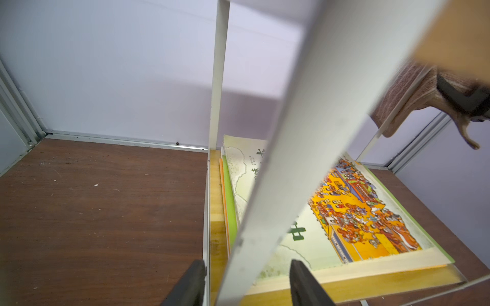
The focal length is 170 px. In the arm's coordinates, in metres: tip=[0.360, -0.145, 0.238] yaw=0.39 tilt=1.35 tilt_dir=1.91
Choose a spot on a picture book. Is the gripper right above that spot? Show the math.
Picture book: at (357, 212)
Going straight down, the gripper lands: below the image
Gap right in the image ≈ 0.153 m
Gap up in the image ≈ 0.083 m
Image right, in the arm's axes = (cos(yaw), sin(yaw)) = (cos(0.39), sin(0.39)) = (0.925, 0.380)
Image up, in the arm's axes = (-sin(yaw), cos(yaw)) = (-0.380, 0.925)
Move = gap right * image right + gap up * image up = 0.153 * (0.925, 0.380) + 0.083 * (-0.380, 0.925) = (0.110, 0.135) m
New position = tip + move = (0.360, -0.145) + (0.110, 0.135) = (0.470, -0.010) m
Distance to move = sqrt(0.110^2 + 0.135^2) = 0.174 m
Lined up (within 0.02 m)? 0.174 >= 0.02, so no
